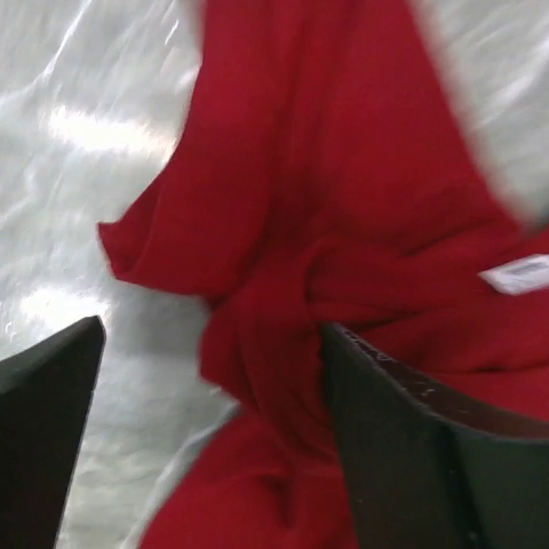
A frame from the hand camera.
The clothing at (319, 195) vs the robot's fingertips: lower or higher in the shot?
In the shot, the clothing at (319, 195) appears higher than the robot's fingertips.
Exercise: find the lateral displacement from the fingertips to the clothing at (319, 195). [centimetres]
That's 4.1 cm to the right.
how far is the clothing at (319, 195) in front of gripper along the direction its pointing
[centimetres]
The clothing at (319, 195): 5.7 cm.
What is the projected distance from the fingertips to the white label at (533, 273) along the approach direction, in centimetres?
3.0 cm or so.
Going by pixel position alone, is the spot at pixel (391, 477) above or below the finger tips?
In the picture, the spot at pixel (391, 477) is below the finger tips.
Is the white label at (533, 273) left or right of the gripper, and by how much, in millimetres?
124 mm to the right, more or less.
